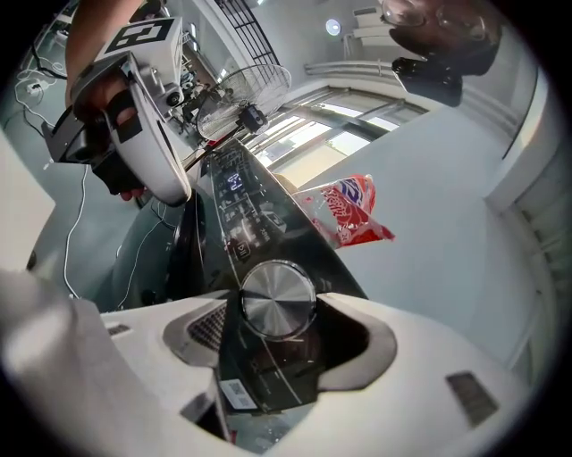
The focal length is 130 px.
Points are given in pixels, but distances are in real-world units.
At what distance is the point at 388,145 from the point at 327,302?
1610 mm

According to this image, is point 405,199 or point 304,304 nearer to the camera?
point 304,304

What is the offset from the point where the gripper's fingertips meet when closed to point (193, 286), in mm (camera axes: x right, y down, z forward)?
(-106, 23, 41)

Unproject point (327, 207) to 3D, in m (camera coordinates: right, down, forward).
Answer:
(0.080, -0.033, 0.228)

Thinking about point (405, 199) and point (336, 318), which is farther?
point (405, 199)

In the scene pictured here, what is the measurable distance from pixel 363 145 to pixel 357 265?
5.675ft

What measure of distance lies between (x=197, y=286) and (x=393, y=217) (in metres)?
1.07

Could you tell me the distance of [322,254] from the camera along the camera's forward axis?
0.12 metres

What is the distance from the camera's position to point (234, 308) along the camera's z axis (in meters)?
0.09

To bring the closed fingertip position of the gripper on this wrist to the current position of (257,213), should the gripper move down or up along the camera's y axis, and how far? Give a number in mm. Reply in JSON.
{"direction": "up", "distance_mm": 69}

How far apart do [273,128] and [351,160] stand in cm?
239.6

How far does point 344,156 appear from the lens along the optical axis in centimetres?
157.9

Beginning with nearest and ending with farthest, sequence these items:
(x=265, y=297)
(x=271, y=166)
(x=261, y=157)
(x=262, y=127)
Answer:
1. (x=265, y=297)
2. (x=262, y=127)
3. (x=271, y=166)
4. (x=261, y=157)

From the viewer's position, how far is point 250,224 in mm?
157

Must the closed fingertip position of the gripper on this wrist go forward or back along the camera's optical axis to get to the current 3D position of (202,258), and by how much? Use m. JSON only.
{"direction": "forward", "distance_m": 0.053}

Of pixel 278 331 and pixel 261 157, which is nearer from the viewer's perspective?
pixel 278 331

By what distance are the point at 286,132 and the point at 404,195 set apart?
2.37 meters

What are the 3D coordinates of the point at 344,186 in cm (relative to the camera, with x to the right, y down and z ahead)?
(13.3, -8.5, 26.8)

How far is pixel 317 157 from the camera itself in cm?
174.7

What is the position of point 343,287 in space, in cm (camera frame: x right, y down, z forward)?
(5.0, 5.0, 9.9)

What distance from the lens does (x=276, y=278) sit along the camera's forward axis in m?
0.09

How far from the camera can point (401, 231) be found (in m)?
0.71

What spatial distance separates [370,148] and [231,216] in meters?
1.47

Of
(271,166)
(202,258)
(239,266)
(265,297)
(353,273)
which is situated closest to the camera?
(265,297)

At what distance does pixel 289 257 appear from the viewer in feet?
0.41

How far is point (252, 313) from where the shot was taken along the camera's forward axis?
87 mm

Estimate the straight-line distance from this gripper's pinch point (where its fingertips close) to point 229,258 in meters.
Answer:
0.07
